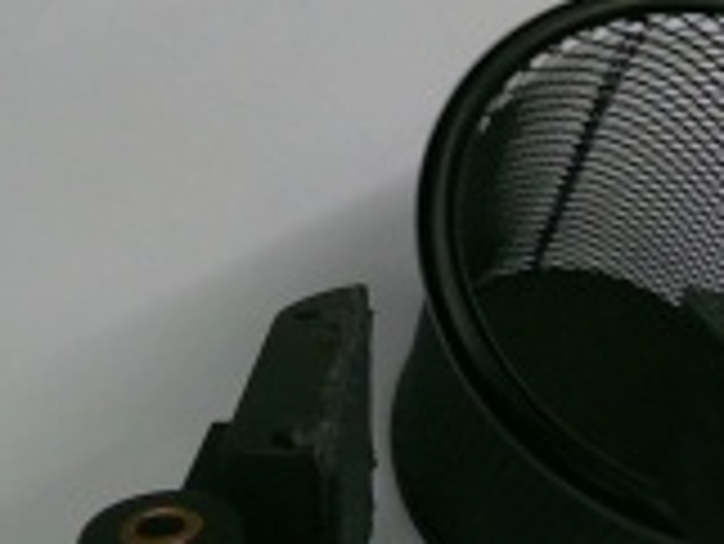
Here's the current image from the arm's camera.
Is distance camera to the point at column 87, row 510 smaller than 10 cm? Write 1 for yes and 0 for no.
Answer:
0
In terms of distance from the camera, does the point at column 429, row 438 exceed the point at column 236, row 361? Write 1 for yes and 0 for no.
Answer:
0
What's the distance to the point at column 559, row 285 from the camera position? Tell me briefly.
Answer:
Around 22.2 cm.
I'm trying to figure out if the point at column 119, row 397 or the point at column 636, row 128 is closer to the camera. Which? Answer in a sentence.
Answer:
The point at column 636, row 128 is the nearer one.
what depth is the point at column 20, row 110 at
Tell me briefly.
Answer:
About 26.0 cm.
